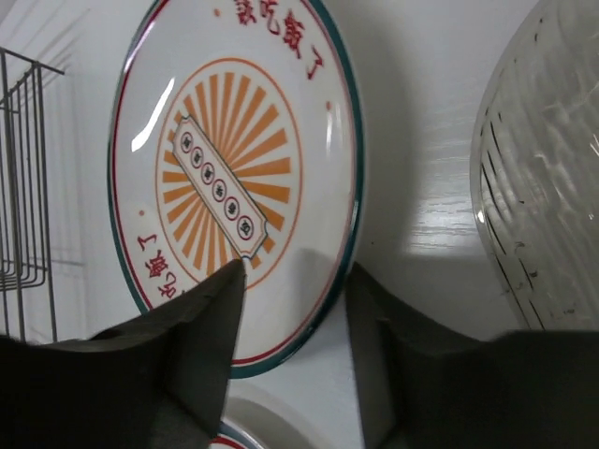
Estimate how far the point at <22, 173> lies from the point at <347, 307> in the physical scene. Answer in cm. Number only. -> 51
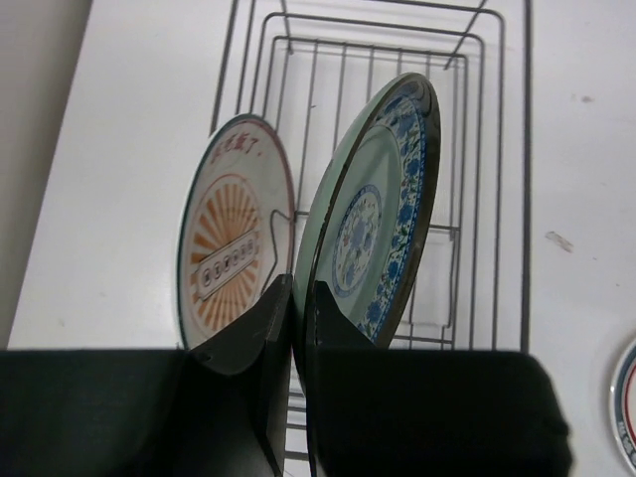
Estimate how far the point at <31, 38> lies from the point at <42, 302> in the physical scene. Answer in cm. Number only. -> 27
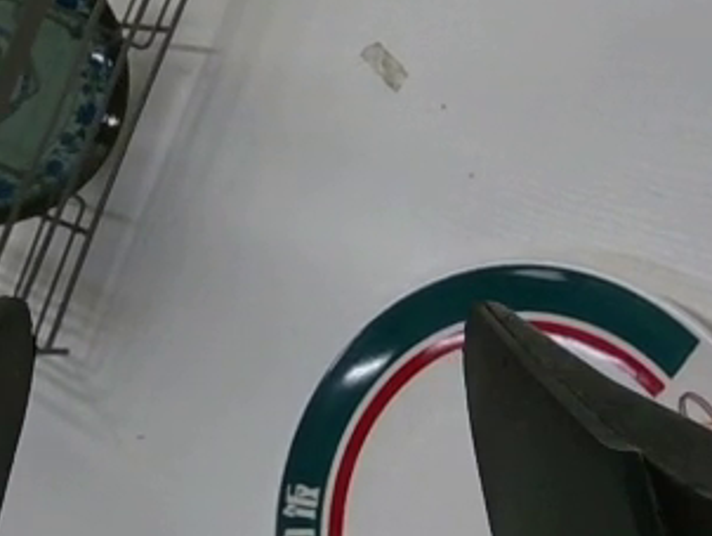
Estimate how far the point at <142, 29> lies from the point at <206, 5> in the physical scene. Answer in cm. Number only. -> 4
